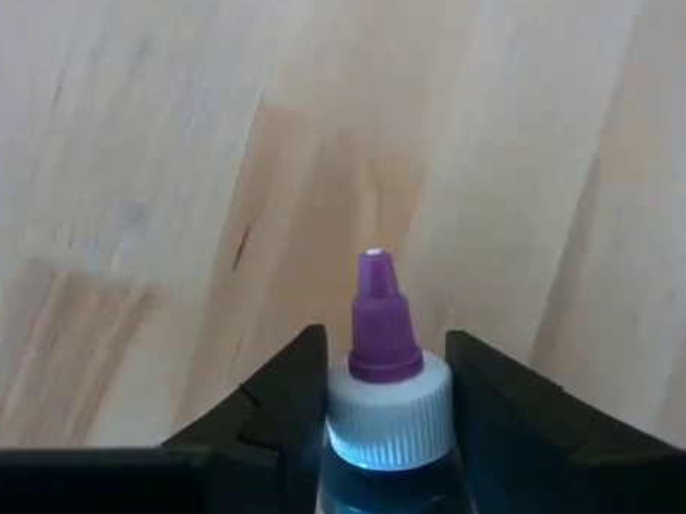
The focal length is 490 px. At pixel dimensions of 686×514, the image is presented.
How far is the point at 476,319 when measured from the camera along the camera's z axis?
0.126 meters

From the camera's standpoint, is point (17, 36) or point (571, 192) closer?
point (17, 36)

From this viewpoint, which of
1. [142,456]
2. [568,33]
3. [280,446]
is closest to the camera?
[142,456]

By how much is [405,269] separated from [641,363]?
7.7 cm

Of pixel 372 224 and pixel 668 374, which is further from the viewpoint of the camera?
pixel 668 374

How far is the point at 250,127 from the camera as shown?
11.1cm

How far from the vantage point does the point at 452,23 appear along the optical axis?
0.117 meters

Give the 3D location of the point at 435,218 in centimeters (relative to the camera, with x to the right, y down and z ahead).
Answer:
(2.3, -0.9, 12.1)

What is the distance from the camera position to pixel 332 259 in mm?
118

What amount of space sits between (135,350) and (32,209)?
0.038 metres

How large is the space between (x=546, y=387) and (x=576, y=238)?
0.218ft

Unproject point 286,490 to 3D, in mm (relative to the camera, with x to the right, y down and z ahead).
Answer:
(-8, 31, 64)

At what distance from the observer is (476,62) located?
11.9 cm

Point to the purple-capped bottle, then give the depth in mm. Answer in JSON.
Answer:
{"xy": [380, 383], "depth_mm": 92}

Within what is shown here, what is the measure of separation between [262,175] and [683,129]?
11.4cm

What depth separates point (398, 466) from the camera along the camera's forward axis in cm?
8.8

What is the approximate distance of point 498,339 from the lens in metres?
0.128

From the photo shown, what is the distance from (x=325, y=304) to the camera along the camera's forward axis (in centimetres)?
11.9
